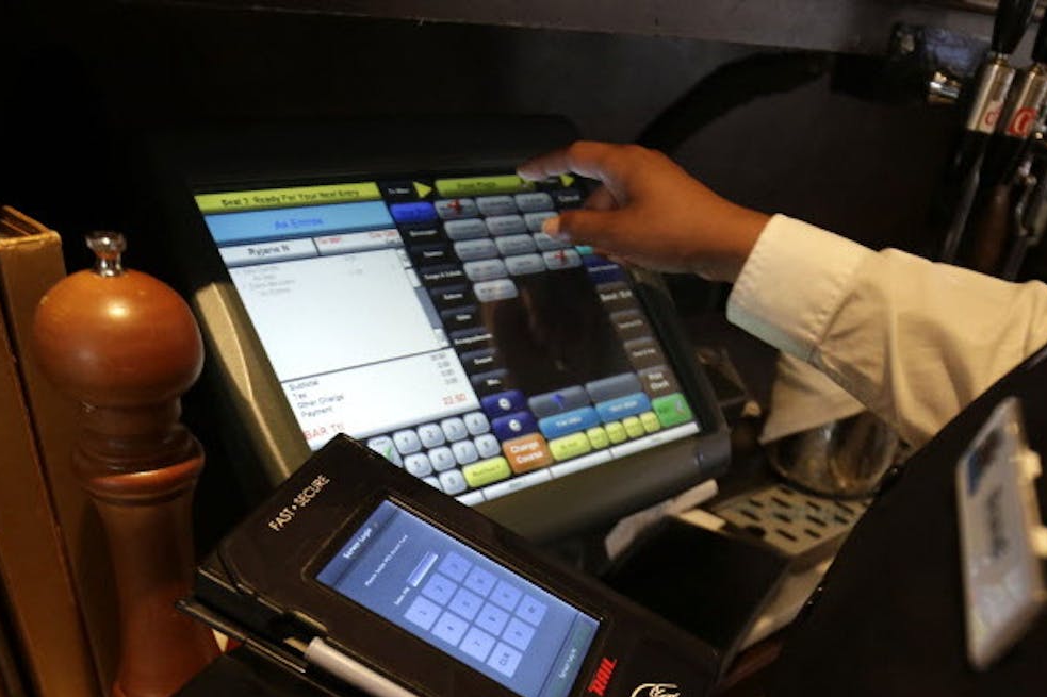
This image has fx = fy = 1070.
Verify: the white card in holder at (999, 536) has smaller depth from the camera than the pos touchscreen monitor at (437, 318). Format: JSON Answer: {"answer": true}
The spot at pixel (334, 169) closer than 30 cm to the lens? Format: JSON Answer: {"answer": false}
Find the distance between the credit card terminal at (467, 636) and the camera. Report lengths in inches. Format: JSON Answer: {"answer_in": 18.3}
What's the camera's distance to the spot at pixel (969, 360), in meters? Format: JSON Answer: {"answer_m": 0.662}
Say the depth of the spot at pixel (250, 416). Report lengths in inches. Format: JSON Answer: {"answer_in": 22.7}
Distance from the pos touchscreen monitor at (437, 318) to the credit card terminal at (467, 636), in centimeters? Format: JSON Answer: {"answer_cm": 27.1}
